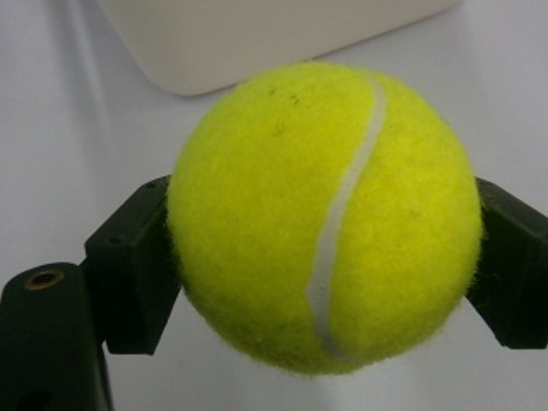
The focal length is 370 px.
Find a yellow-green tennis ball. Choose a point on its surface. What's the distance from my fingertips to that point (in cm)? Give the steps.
Where the fingertips would meet: pixel (316, 226), depth ≈ 11.2 cm
Yellow-green tennis ball: pixel (324, 220), depth ≈ 6.1 cm
Ahead = object depth − fingertip depth = 6.1 − 11.2 = -5.1 cm
Right of the fingertips ≈ -0.3 cm
Down from the fingertips ≈ -0.4 cm
Total distance = √(ahead² + right² + down²) = √((-5.1)² + (-0.3)² + (-0.4)²) = 5.1 cm
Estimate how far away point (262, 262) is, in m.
0.064
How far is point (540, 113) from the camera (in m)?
0.258
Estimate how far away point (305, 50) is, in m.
0.242
